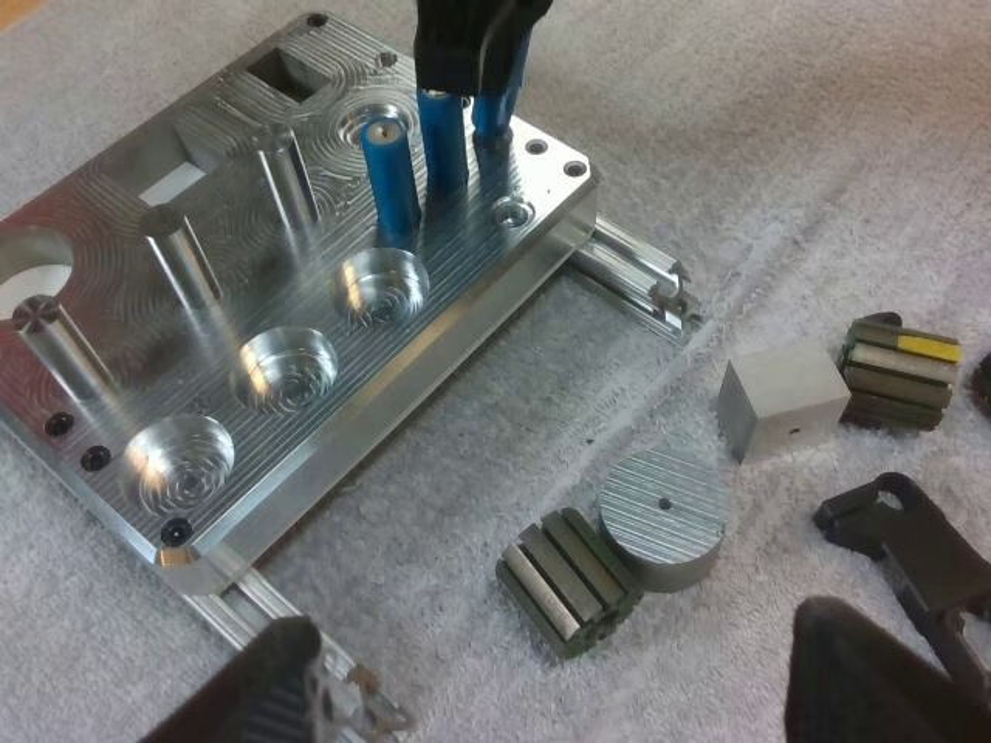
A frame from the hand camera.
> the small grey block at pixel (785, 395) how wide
0.050 metres
